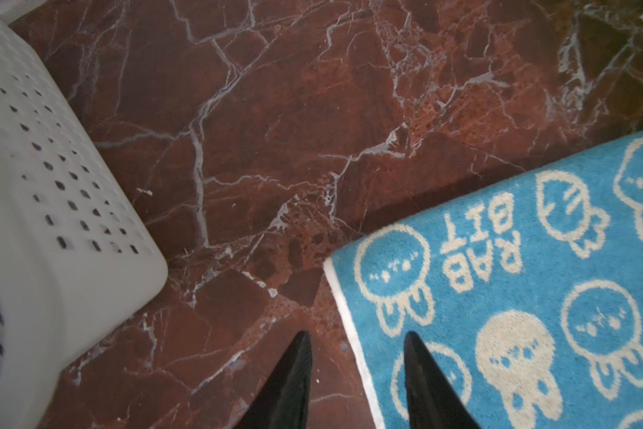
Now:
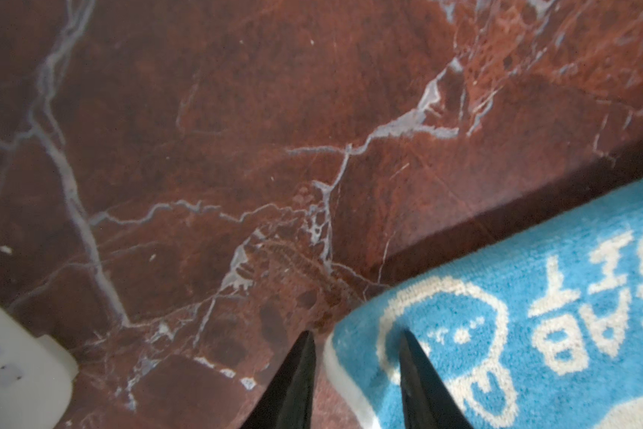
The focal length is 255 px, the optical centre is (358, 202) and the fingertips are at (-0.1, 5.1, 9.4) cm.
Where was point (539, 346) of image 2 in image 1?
[447, 273]
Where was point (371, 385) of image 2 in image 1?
[351, 296]
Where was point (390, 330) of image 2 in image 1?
[363, 255]
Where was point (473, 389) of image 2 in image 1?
[410, 300]
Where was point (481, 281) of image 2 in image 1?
[412, 224]
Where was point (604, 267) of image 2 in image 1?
[474, 223]
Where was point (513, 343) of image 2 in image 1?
[433, 270]
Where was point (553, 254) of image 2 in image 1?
[447, 212]
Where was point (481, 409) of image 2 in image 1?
[414, 314]
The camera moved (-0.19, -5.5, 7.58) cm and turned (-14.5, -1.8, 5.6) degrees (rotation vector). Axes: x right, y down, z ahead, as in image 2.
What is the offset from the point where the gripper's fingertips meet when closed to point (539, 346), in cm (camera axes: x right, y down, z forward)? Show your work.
Same point in image 1: (447, 273)
Lens distortion: small
With the camera's turn undone = (447, 273) rotated by (14.5, 1.8, -5.6) degrees = (456, 198)
Shift in y = 198 − 346 = -148 px
Pixels from centre = 198 − 202 = -4 px
Depth = (focal length × move down − pixels from centre × move ahead) / shift = (255 × (-5.5) − (-4) × 7.58) / (-148) = (-1402.5 − (-30.32)) / (-148) = -1372.18 / (-148) = 9.3 cm
Right of the camera ≈ 6.6 cm
Down from the camera ≈ 4.9 cm
From the fingertips = (right, down, depth) − fingertips = (6.6, 4.9, 9.3) − (-0.1, 5.1, 9.4) = (6.7, -0.2, -0.1) cm
Would the fingertips close on that exact spot? no
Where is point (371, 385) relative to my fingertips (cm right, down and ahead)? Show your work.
Same point in image 1: (351, 296)
Lens distortion: small
With the camera's turn undone = (351, 296) rotated by (14.5, 1.8, -5.6) degrees = (365, 228)
Shift in y = 228 − 385 = -157 px
Pixels from centre = 228 − 202 = 26 px
Depth = (focal length × move down − pixels from centre × move ahead) / shift = (255 × (-5.5) − 26 × 7.58) / (-157) = (-1402.5 − 197.08) / (-157) = -1599.58 / (-157) = 10.2 cm
Right of the camera ≈ 0.5 cm
Down from the camera ≈ 6.9 cm
From the fingertips = (right, down, depth) − fingertips = (0.5, 6.9, 10.2) − (-0.1, 5.1, 9.4) = (0.6, 1.8, 0.8) cm
Would the fingertips close on that exact spot? no
